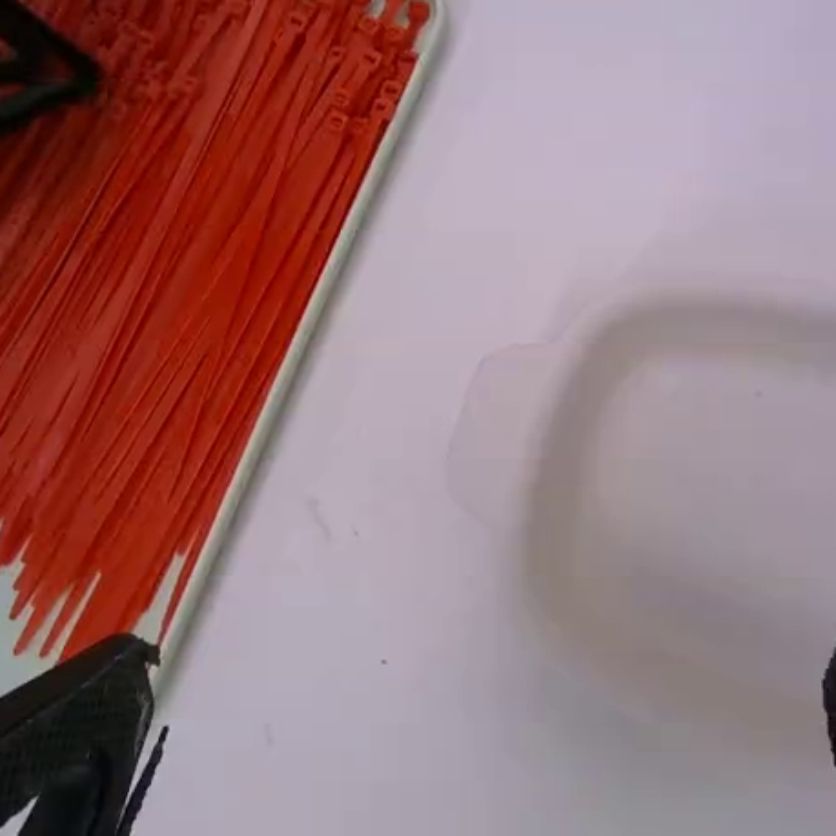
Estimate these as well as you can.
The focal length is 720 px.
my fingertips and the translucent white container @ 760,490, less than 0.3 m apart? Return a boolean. True
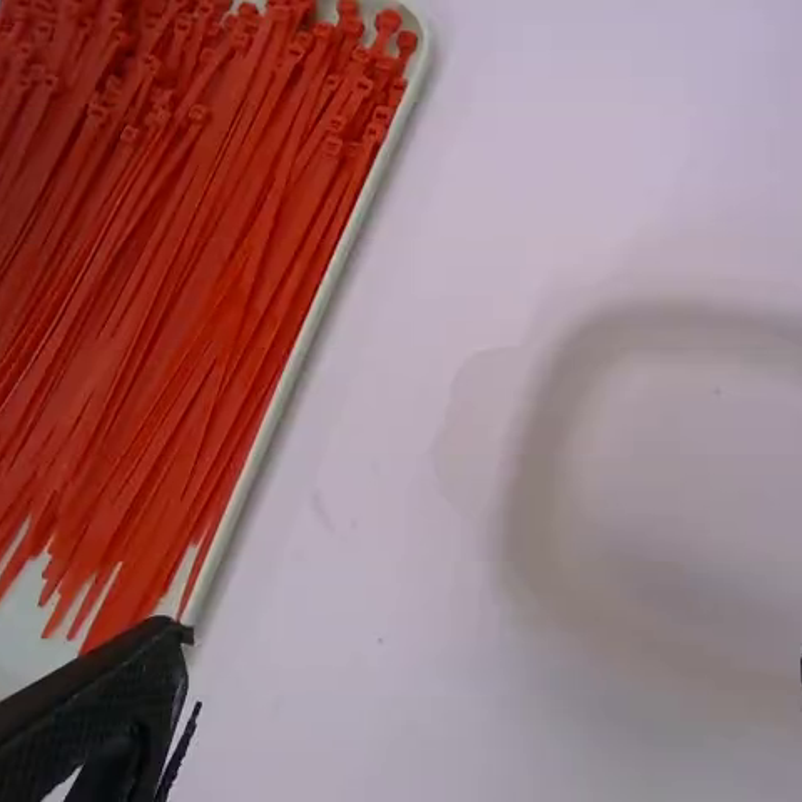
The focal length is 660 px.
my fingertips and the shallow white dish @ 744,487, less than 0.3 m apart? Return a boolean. True
